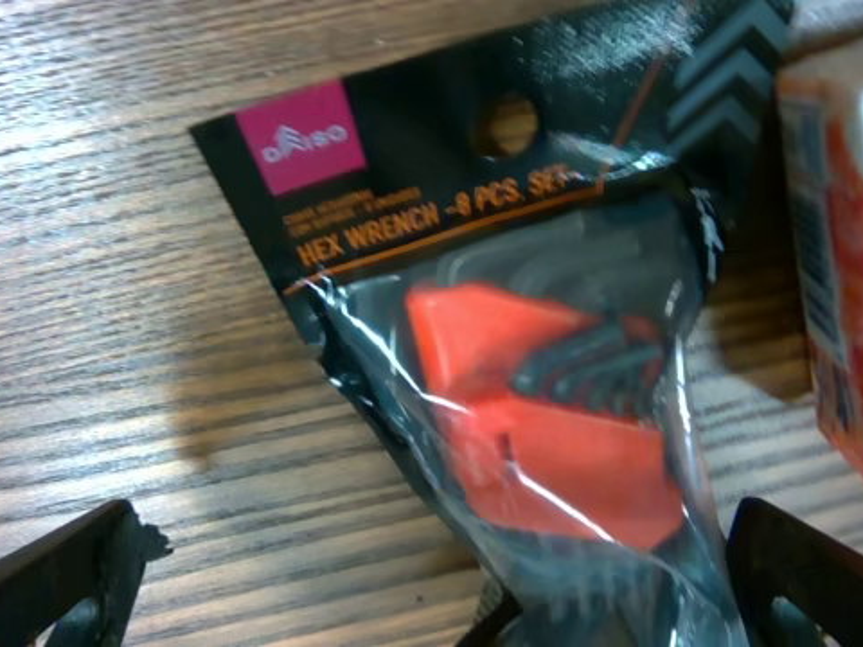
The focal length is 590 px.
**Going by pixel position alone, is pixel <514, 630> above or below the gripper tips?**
Below

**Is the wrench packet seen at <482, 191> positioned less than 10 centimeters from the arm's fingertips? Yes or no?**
Yes

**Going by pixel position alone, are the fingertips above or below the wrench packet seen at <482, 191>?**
Below

